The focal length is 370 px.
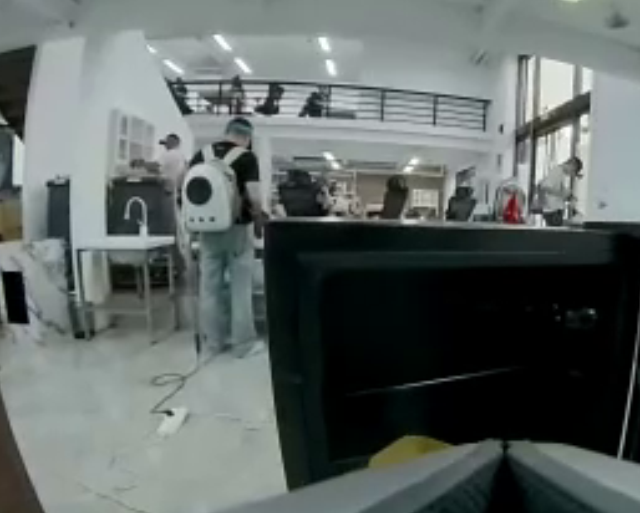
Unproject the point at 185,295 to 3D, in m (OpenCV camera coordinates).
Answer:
(-1.243, 0.344, 3.689)

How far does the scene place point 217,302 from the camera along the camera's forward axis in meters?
2.852

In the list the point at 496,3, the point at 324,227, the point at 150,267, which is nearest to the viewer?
the point at 324,227

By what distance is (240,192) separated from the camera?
8.763 ft

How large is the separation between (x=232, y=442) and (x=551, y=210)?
3.579m

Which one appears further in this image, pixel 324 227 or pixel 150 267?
pixel 150 267

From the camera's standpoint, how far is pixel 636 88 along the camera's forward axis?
9.089 ft

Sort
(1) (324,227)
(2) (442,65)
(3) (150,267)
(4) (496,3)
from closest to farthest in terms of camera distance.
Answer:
(1) (324,227), (4) (496,3), (3) (150,267), (2) (442,65)

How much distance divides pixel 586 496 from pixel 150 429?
2185 millimetres

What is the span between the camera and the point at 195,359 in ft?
9.099

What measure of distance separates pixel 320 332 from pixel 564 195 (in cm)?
405.0

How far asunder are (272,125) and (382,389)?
474.0 centimetres

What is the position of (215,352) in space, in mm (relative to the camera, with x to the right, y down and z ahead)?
(-784, 685, 2904)

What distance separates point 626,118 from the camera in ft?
9.611

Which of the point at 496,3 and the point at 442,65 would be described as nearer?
the point at 496,3

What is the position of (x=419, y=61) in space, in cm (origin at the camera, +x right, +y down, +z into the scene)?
(105.4, -240.7, 423.8)

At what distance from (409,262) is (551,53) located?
3.624m

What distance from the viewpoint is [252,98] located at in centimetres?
486.9

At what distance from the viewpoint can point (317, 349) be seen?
0.275 meters

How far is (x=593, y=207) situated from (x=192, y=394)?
4236 mm

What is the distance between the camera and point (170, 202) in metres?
3.557

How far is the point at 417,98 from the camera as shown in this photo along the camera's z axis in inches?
172.08

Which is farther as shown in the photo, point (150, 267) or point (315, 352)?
point (150, 267)
